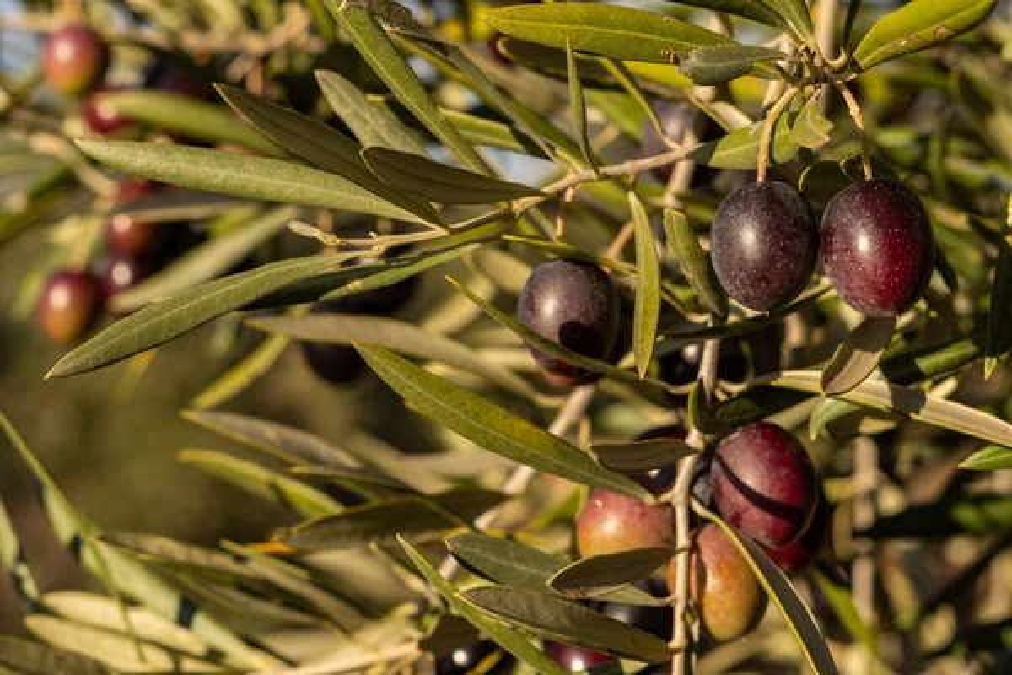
The physical length of the olive leaf at (x=491, y=424) comes to roughly 5.4cm.
By my estimate, the narrow green leaf at (x=240, y=178) is 28.7cm from the camera.
The distance between the lens and the olive stem at (x=683, y=510) is 29.7cm.
The longest measurement of the narrow green leaf at (x=240, y=178) is around 6.0cm.
To fit around the dark purple olive at (x=877, y=247), the fingers should spread 1.7cm.
The true width of the unripe olive at (x=721, y=584) is 1.5cm.
